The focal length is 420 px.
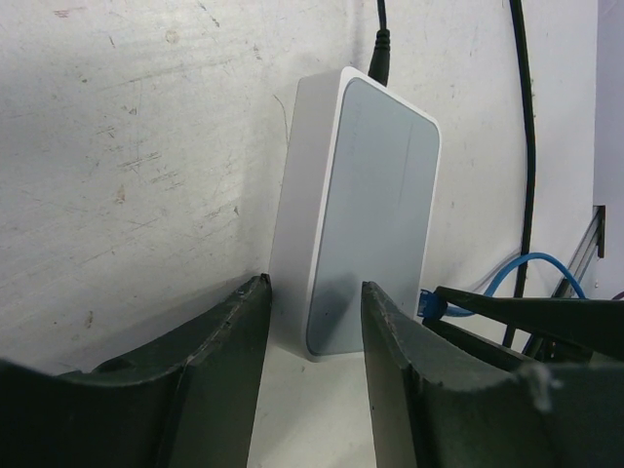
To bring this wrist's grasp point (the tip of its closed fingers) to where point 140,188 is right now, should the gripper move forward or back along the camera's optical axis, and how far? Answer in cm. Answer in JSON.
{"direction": "back", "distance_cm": 3.0}

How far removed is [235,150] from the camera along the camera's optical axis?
140 millimetres

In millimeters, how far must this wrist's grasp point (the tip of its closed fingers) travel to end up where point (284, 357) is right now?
36

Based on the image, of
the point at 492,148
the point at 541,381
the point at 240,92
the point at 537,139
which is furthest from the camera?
the point at 537,139

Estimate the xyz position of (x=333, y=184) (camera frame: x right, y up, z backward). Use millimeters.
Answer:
(7, 17, -143)

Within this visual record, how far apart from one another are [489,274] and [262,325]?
0.781 feet

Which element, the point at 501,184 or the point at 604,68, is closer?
the point at 501,184

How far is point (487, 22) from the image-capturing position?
0.275m

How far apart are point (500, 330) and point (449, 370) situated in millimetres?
320

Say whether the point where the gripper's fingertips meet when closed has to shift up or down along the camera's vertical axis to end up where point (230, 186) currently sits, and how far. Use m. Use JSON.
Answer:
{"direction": "up", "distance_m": 0.034}

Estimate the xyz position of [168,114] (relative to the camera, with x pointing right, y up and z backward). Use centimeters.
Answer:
(-4.1, 3.4, -12.3)

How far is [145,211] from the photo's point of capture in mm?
120

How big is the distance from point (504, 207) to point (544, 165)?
10.8 centimetres

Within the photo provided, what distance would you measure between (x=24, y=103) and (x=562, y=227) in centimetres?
52.2

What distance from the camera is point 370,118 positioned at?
0.151m

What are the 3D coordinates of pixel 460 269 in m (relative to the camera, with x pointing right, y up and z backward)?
(0.100, -0.024, -0.281)

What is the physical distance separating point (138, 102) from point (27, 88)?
0.026 m

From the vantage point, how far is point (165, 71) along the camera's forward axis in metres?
0.121

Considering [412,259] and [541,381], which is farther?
[412,259]

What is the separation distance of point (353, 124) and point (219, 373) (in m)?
0.094

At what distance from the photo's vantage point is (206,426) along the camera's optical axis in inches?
3.09

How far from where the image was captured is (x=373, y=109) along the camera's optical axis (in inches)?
5.97

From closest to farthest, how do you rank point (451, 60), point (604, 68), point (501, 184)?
1. point (451, 60)
2. point (501, 184)
3. point (604, 68)

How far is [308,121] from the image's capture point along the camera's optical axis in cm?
14.8

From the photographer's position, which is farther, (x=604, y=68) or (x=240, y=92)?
(x=604, y=68)

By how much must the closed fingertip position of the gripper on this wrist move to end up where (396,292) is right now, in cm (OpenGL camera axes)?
(3.5, -0.5, -2.4)

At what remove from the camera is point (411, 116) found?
0.168 m
